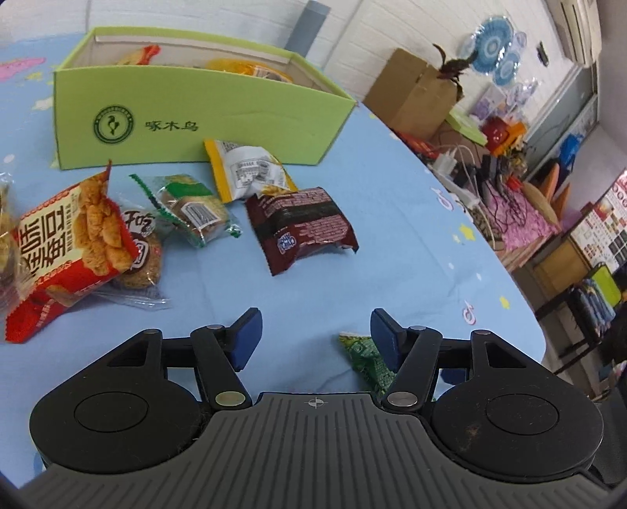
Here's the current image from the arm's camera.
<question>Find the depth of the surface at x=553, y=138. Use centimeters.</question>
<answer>approx. 199.9 cm</answer>
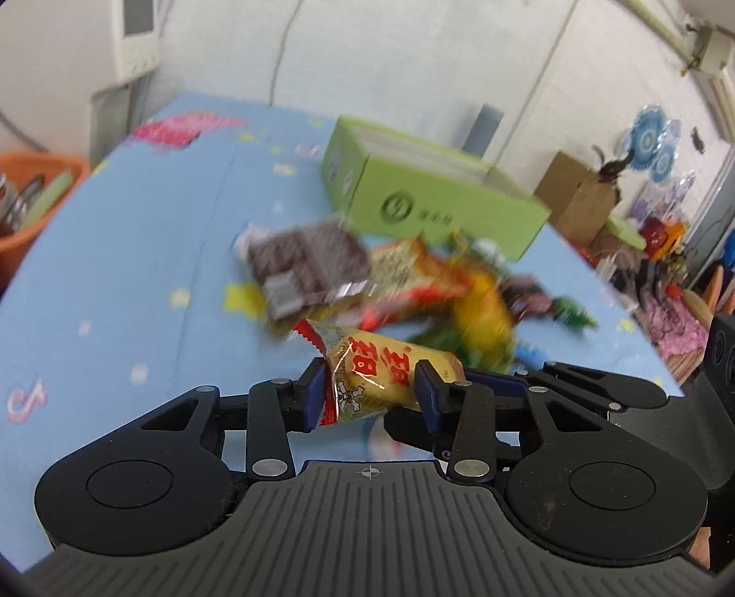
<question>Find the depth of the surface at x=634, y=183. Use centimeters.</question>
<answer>approx. 116.2 cm</answer>
